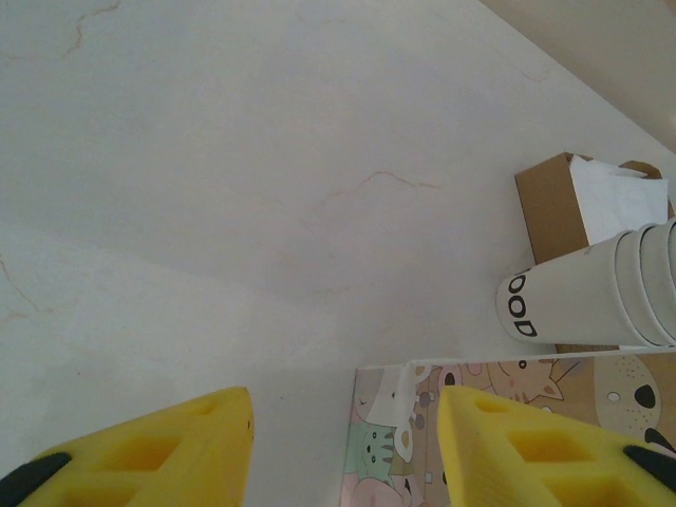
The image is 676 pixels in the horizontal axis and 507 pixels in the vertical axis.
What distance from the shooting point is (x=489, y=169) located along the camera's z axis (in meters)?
0.421

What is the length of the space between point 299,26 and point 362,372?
10.85 inches

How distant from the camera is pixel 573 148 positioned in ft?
1.710

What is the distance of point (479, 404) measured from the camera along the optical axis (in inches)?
3.16

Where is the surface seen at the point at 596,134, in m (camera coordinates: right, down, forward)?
(0.354, -0.163, 0.565)

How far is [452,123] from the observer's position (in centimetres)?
40.8

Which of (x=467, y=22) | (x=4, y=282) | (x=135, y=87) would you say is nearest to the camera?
(x=4, y=282)

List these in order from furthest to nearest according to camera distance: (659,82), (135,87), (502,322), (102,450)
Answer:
(659,82), (502,322), (135,87), (102,450)

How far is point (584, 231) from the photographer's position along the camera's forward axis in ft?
1.239

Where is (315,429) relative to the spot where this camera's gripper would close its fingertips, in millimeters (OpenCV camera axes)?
(-16, 76, 166)

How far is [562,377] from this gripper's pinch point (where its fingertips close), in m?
0.104

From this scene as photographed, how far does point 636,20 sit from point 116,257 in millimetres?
645

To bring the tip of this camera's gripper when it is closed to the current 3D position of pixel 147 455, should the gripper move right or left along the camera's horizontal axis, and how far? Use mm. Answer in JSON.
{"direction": "left", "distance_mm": 35}

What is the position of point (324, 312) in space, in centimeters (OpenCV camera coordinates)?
(-0.9, 4.0, 28.4)

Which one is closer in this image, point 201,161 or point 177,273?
point 177,273

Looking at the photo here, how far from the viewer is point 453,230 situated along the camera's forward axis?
37.0cm

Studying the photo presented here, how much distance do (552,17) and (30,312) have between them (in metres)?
0.628

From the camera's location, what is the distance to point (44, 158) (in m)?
0.221

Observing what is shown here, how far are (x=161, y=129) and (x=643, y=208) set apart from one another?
20.22 inches

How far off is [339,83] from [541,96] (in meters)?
0.308

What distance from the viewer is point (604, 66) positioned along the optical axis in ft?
1.920

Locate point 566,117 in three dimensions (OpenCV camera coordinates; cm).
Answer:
(29.5, -17.5, 53.3)

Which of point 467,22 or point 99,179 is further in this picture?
point 467,22

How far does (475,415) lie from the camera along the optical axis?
2.94 inches

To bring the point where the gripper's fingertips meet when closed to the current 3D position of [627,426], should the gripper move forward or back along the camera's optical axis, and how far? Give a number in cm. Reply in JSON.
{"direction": "forward", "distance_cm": 3.8}

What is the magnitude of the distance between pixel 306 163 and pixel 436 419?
0.195 meters

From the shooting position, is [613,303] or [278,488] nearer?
[278,488]
